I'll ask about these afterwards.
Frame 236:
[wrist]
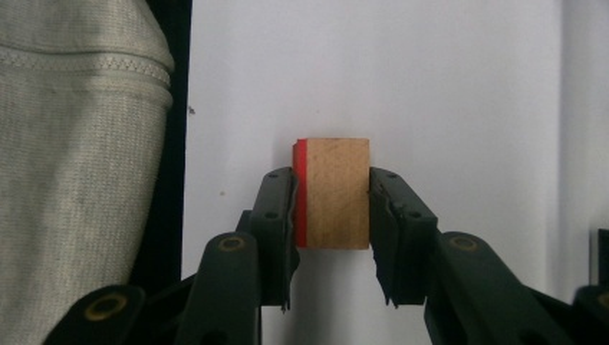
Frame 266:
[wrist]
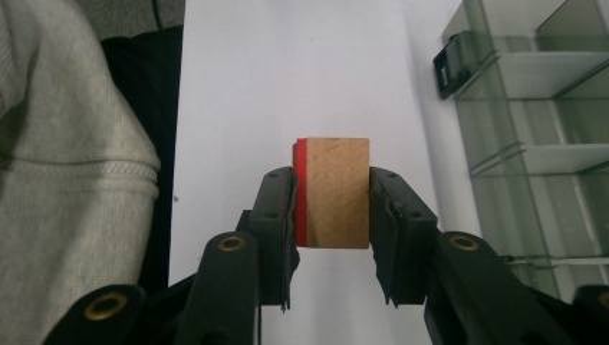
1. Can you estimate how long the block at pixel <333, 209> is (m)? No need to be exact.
0.03 m
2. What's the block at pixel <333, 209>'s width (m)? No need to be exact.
0.02 m
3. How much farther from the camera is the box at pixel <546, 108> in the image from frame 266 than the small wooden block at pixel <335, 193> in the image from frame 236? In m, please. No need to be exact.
0.11 m
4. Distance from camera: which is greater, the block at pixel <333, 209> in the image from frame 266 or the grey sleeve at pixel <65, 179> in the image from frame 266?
The grey sleeve
